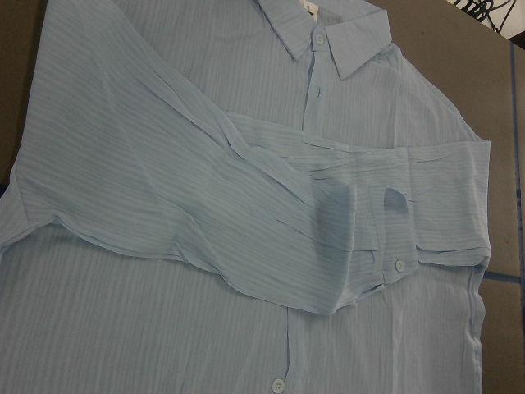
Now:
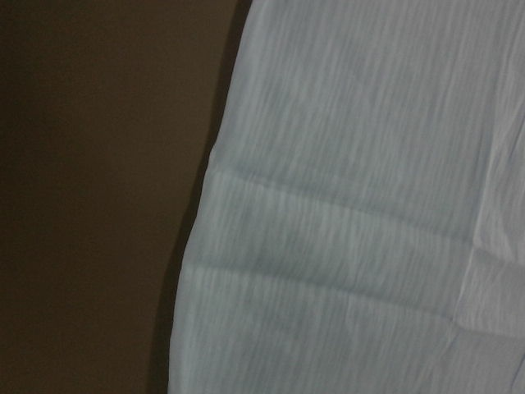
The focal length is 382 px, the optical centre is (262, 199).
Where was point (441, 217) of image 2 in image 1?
out of view
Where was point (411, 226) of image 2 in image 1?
out of view
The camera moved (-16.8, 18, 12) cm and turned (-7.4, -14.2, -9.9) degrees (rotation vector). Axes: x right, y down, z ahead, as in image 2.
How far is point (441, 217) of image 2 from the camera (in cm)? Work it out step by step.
Same point in image 1: out of view, so can't triangulate
Depth ~ 20.0 cm
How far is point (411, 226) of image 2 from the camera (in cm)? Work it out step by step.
Same point in image 1: out of view, so can't triangulate
Depth ~ 19.5 cm
